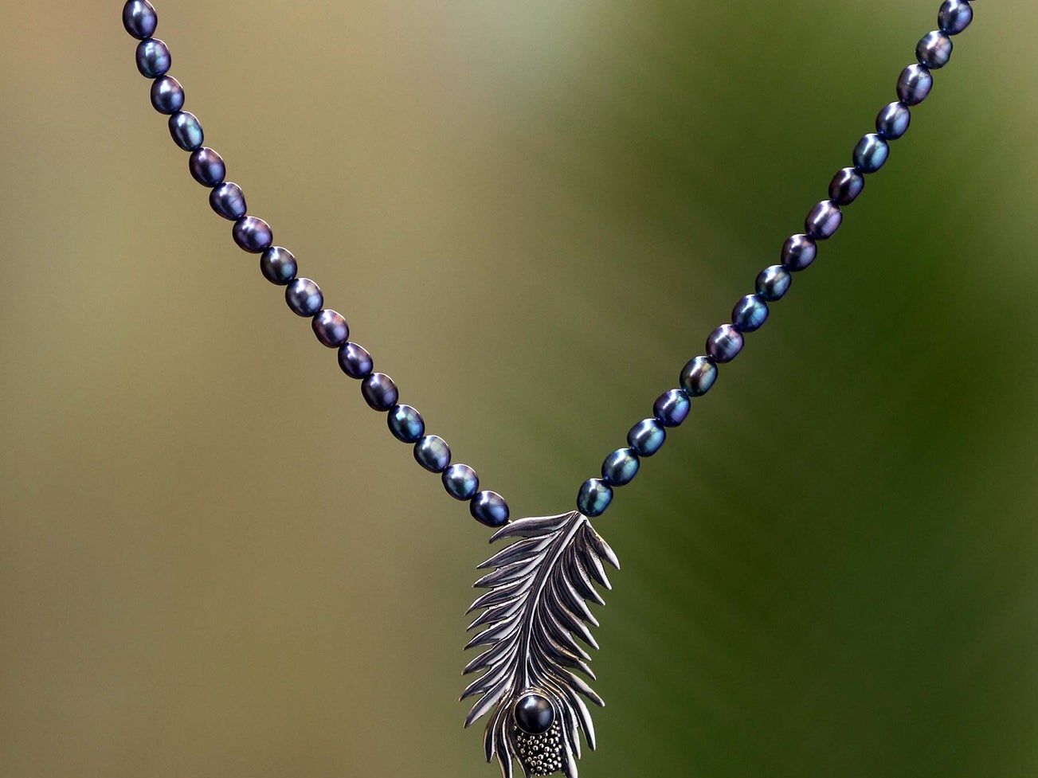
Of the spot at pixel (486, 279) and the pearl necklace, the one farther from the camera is the spot at pixel (486, 279).
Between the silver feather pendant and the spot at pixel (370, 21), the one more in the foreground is the silver feather pendant.
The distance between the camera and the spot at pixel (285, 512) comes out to 16.0 inches.
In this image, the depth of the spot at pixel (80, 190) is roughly 15.6 inches.
